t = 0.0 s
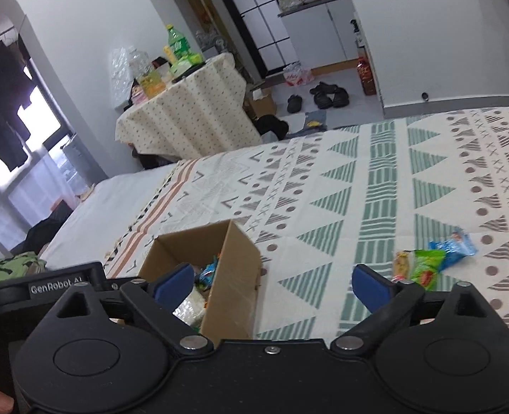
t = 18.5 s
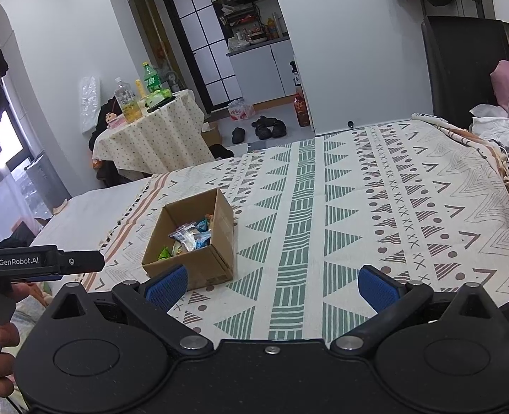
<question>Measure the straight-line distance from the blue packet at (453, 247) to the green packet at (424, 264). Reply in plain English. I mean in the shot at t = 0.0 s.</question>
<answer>The blue packet at (453, 247) and the green packet at (424, 264) are 4.2 cm apart.</answer>
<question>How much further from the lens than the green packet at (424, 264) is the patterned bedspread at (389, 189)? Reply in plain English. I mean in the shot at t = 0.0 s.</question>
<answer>The camera's distance to the patterned bedspread at (389, 189) is greater than its distance to the green packet at (424, 264) by 14.3 cm.</answer>
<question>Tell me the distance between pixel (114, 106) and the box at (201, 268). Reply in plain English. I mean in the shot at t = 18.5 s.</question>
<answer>The vector from pixel (114, 106) to the box at (201, 268) has a length of 140.1 cm.</answer>
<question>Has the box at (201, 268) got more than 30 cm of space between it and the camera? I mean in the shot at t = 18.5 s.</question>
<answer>yes</answer>
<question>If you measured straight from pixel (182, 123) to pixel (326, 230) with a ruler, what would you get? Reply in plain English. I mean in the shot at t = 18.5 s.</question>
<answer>Pixel (182, 123) and pixel (326, 230) are 95.5 cm apart.</answer>
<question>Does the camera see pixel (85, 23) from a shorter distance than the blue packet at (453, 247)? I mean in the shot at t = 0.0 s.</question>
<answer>no</answer>
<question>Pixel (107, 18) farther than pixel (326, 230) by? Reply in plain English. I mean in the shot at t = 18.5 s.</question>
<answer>Pixel (107, 18) sits deeper in the scene than pixel (326, 230), by 88.2 cm.</answer>
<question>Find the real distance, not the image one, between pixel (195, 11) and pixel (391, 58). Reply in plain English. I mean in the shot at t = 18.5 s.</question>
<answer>The actual distance between pixel (195, 11) and pixel (391, 58) is close to 266.9 cm.</answer>
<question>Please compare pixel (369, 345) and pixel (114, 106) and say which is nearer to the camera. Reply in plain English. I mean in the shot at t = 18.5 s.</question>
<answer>Of pixel (369, 345) and pixel (114, 106), the one in front from the camera's view is pixel (369, 345).</answer>
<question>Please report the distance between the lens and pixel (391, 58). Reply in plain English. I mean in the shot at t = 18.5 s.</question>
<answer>Looking through the camera, pixel (391, 58) is about 134.5 cm away.</answer>
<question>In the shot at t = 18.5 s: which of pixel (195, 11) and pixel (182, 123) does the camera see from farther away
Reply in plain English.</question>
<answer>Comparing how far pixel (195, 11) and pixel (182, 123) are from the camera, the farther is pixel (195, 11).</answer>
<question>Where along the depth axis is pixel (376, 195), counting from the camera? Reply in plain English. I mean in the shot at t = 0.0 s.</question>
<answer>Pixel (376, 195) has a depth from the camera of 40.0 cm.</answer>
